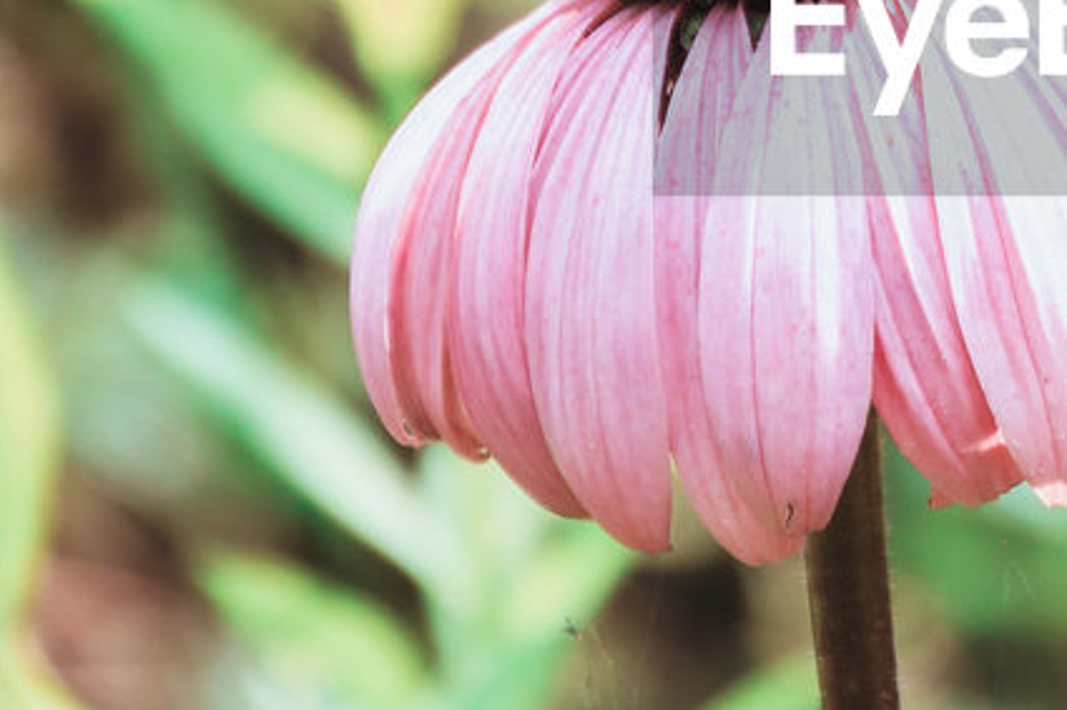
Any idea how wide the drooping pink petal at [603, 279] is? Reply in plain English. I'd put it at 0.009 m.
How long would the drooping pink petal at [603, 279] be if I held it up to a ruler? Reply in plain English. Approximately 0.038 m.
